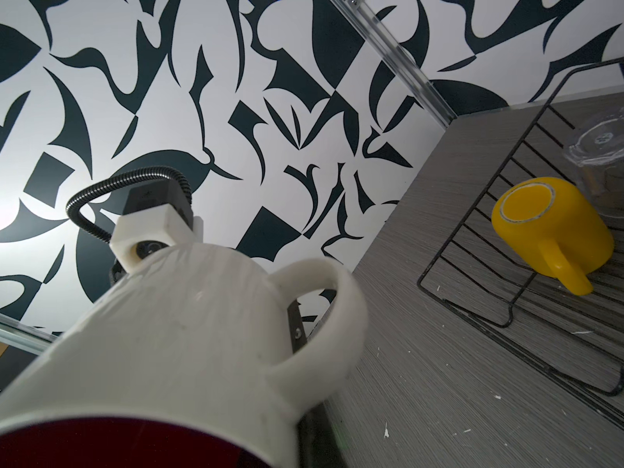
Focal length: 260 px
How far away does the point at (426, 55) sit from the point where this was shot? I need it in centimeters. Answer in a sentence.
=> The z-distance from the camera to the point at (426, 55) is 61.1 centimeters.
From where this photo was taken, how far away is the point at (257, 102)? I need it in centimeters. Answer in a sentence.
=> The range from the camera to the point at (257, 102) is 59.7 centimeters.
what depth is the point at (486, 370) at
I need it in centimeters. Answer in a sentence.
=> Looking through the camera, the point at (486, 370) is about 37.2 centimeters away.
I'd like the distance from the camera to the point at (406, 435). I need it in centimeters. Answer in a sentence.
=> Along the camera's viewing axis, the point at (406, 435) is 40.7 centimeters out.
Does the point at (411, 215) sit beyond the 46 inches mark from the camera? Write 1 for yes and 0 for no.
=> 0
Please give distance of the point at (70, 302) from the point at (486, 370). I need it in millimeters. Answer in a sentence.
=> The distance of the point at (70, 302) from the point at (486, 370) is about 825 millimeters.
